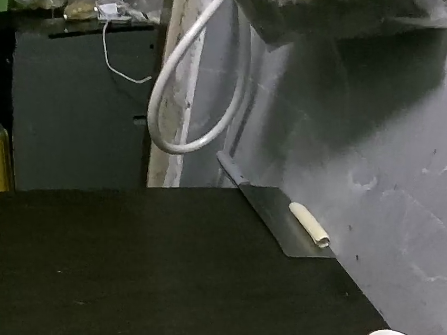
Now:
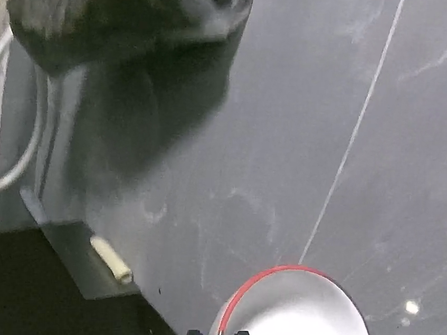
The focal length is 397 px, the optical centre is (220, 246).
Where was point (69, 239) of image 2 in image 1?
[268, 202]
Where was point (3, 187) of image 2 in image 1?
[197, 148]
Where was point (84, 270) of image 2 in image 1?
[283, 231]
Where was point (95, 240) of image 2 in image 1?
[293, 206]
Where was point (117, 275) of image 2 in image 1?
[315, 239]
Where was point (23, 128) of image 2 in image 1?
[217, 96]
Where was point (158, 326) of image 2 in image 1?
[351, 290]
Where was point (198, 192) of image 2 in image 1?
[410, 166]
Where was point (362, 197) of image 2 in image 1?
out of view
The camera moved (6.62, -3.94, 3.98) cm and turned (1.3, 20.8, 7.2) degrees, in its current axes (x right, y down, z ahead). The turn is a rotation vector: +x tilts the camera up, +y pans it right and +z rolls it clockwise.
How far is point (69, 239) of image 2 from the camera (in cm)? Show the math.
Match in image 1: (268, 202)
Lens distortion: too large to triangulate
Depth ≈ 54.4 cm
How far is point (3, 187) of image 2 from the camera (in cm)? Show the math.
Match in image 1: (197, 148)
Lens distortion: too large to triangulate
Depth ≈ 63.0 cm
